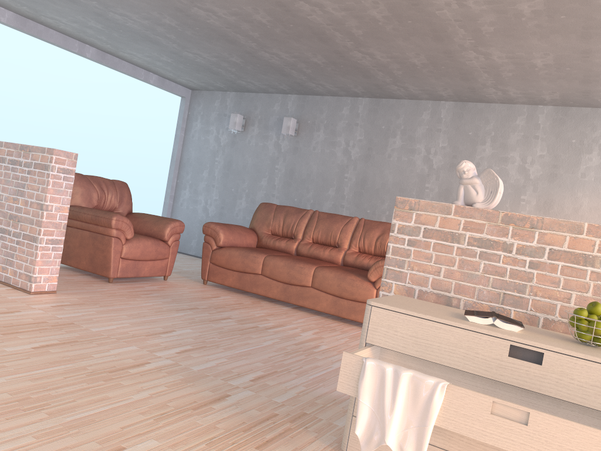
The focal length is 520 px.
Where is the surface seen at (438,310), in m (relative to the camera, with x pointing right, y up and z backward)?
(0.55, -0.34, -2.08)

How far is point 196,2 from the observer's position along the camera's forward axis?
429 centimetres

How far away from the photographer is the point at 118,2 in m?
4.62

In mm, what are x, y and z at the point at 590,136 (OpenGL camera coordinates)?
(2957, 908, -5313)

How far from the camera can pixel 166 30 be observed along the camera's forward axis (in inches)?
205

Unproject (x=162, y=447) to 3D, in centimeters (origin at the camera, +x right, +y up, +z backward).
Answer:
(-49, -79, -184)

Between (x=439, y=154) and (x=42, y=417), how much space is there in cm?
510

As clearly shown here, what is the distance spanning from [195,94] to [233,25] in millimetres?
3356

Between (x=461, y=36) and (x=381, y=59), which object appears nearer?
(x=461, y=36)

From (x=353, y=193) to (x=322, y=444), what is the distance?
15.3 ft

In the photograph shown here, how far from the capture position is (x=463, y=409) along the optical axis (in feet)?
5.30

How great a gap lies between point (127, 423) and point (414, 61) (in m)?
4.03

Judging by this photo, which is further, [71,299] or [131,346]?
[71,299]

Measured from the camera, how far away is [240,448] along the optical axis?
76.1 inches

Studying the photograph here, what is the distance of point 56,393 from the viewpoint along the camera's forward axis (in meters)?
2.14

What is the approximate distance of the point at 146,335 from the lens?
3.20 metres

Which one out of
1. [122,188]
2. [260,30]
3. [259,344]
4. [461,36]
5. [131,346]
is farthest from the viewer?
[122,188]

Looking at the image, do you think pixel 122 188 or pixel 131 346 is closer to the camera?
pixel 131 346

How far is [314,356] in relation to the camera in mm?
3388

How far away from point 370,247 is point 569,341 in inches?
136

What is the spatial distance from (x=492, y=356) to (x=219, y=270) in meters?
3.82

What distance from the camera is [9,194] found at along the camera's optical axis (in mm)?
3923

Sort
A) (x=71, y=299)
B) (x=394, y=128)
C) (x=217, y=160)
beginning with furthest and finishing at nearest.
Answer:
(x=217, y=160)
(x=394, y=128)
(x=71, y=299)
